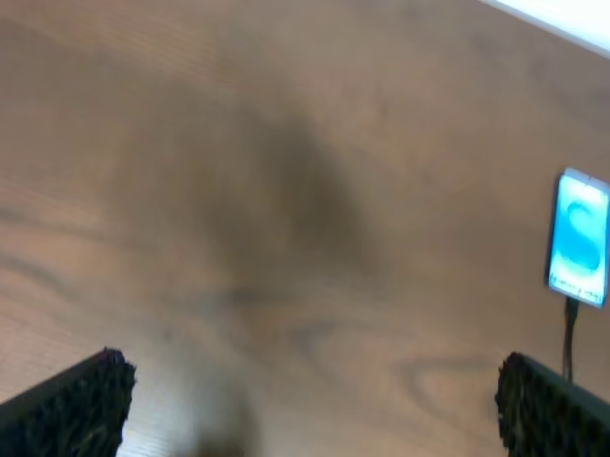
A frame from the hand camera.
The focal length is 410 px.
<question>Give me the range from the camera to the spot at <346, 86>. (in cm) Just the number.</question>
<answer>49.9</answer>
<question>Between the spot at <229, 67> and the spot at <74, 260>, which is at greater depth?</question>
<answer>spot at <229, 67></answer>
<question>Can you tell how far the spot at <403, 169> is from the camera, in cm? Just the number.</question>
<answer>47.5</answer>
